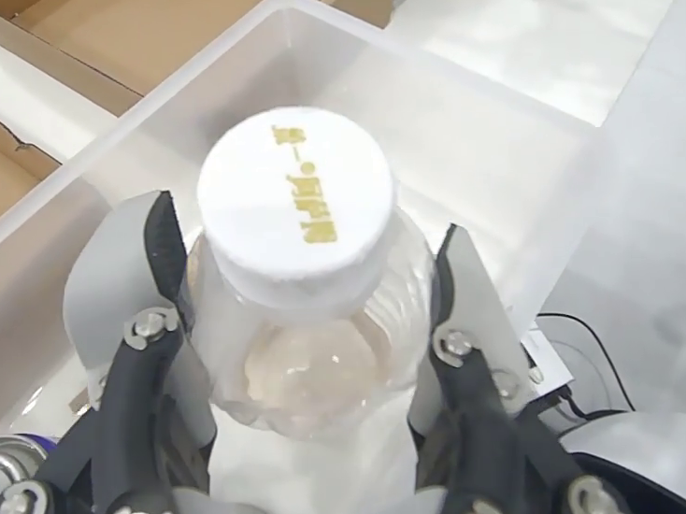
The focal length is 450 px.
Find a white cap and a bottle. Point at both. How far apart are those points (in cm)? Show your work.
White cap: pixel (295, 189), depth: about 8.8 cm
Bottle: pixel (307, 264), depth: about 8.0 cm
Difference in the image plane: about 1.4 cm
Depth difference = 8.8 - 8.0 = 0.8 cm
Total distance = sqrt(difference in the image plane^2 + depth difference^2) = sqrt(1.4^2 + 0.8^2) = 1.6 cm
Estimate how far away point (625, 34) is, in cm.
36.3
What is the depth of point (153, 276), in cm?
10.2
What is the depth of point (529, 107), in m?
0.203
